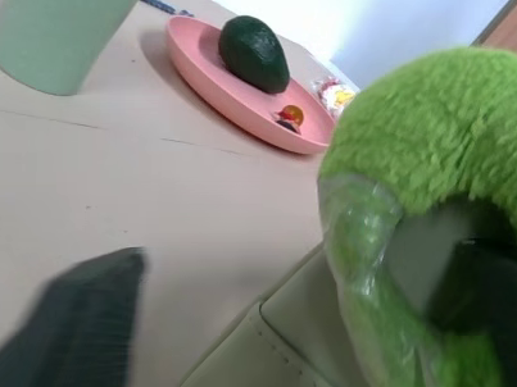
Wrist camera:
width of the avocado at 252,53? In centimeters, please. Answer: 5.1 cm
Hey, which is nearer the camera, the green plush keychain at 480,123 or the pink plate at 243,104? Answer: the green plush keychain
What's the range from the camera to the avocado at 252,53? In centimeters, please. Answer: 46.1 cm
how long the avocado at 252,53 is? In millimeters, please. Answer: 74 mm
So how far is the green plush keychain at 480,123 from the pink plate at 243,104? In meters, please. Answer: 0.323 m
